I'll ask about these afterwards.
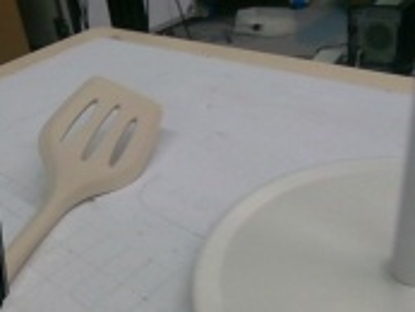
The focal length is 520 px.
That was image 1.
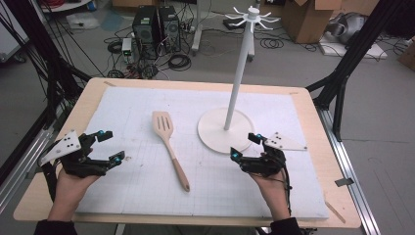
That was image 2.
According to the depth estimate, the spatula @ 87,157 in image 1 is 374 millimetres from the camera.
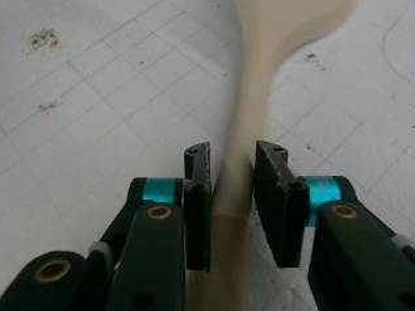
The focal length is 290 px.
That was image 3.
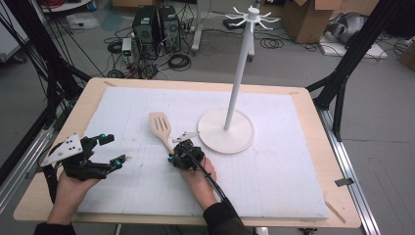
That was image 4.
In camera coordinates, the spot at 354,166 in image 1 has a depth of 336 millimetres.
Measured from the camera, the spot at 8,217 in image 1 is 350 millimetres away.
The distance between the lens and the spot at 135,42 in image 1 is 666 millimetres.
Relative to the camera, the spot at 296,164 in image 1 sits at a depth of 367 millimetres.
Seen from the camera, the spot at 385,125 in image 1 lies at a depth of 399 millimetres.
